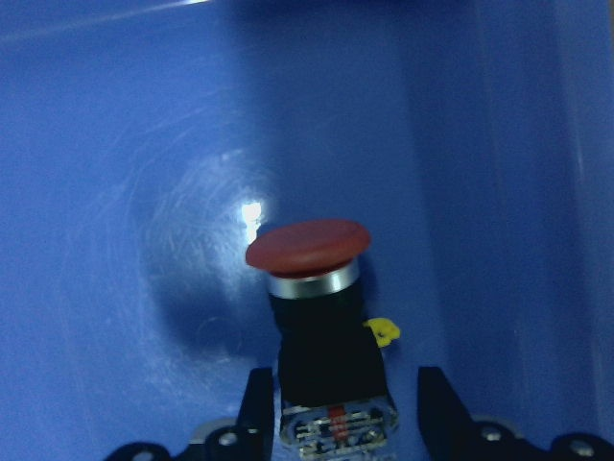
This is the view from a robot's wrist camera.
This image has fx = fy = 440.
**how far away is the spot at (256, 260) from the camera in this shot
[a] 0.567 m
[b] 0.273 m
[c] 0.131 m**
c

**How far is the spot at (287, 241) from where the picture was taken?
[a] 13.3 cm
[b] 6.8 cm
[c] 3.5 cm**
a

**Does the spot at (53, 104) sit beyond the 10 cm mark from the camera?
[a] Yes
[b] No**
a

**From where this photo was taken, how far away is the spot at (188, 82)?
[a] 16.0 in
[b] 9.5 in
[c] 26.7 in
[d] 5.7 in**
d

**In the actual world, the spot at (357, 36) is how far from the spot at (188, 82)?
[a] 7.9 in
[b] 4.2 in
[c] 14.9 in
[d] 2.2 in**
d

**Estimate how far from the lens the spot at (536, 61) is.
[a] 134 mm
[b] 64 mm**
a

